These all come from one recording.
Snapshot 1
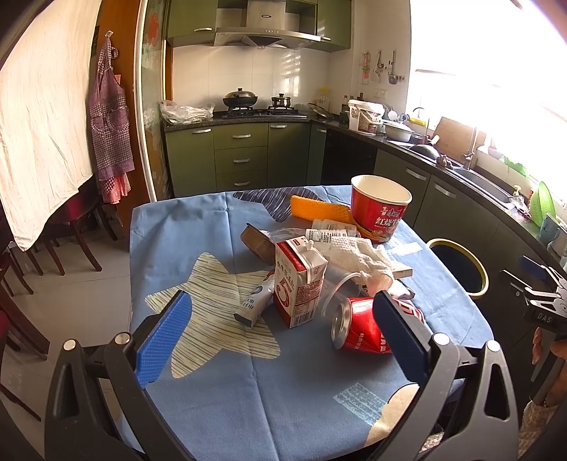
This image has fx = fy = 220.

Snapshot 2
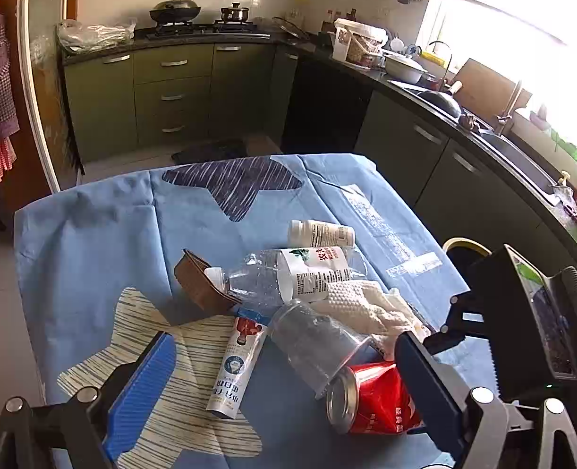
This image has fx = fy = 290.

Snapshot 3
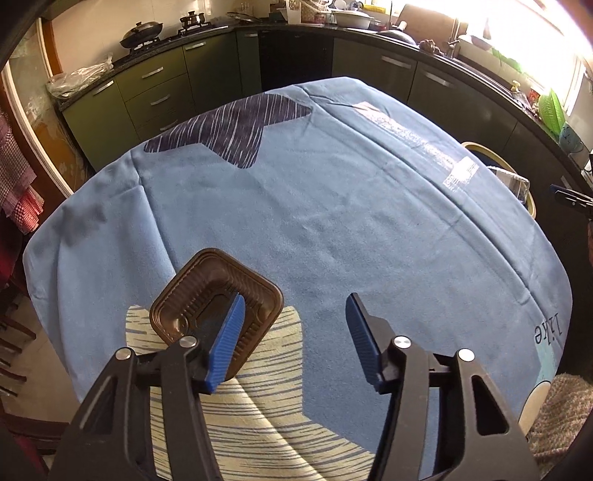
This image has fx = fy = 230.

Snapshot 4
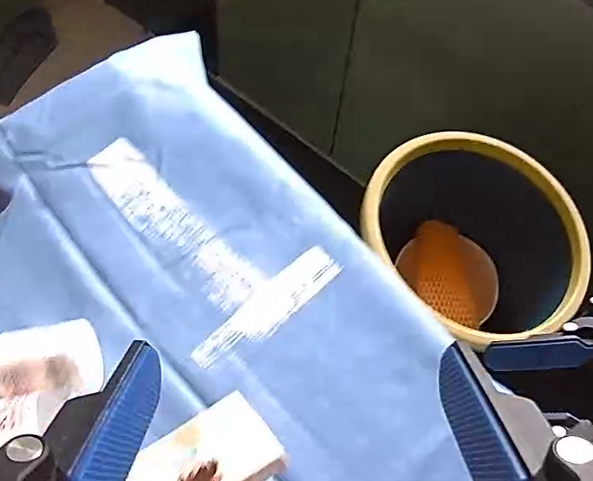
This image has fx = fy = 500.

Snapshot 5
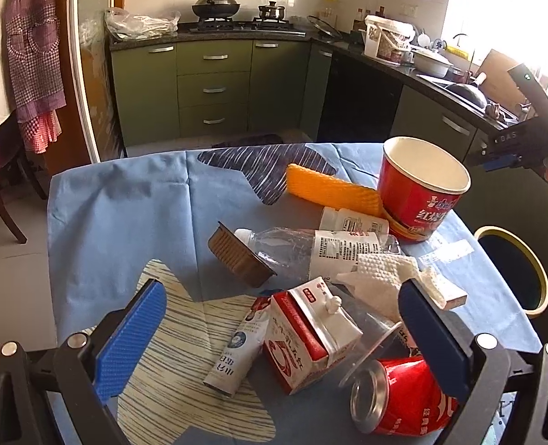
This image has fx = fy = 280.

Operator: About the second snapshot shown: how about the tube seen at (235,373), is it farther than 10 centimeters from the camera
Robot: Yes.
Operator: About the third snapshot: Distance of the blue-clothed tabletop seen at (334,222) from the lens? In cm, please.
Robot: 19.1
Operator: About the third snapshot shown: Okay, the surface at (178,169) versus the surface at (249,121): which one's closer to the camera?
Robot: surface at (178,169)
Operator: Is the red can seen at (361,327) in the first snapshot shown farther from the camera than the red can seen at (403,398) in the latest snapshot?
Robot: Yes.
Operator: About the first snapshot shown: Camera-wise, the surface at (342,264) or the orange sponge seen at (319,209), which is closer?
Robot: surface at (342,264)
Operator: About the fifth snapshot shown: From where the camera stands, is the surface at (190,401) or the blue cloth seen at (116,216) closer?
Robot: surface at (190,401)
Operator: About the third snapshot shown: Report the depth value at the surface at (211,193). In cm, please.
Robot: 21.0
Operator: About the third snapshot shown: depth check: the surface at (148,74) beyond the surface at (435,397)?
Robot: Yes.
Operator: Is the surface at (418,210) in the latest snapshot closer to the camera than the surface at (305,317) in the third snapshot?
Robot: No.
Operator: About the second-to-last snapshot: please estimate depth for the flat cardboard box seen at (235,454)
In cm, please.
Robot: 26.2
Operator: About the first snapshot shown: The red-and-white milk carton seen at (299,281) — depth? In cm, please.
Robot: 21.6
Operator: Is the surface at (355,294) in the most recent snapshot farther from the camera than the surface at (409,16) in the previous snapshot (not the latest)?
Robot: No.
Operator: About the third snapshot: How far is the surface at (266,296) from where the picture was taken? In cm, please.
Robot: 13.7
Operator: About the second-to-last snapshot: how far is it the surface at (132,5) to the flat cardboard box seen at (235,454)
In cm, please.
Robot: 151.6
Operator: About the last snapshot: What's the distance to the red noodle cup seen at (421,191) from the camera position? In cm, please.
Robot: 30.2
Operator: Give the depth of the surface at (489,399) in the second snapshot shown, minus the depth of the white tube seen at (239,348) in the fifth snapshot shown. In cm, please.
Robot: -16.4
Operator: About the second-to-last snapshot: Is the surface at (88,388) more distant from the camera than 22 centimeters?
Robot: Yes.
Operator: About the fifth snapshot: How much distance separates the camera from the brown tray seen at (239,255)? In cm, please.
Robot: 26.0
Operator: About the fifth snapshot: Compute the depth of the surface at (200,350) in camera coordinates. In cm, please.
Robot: 24.3
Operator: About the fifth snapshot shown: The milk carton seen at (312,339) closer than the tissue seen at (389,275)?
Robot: Yes.
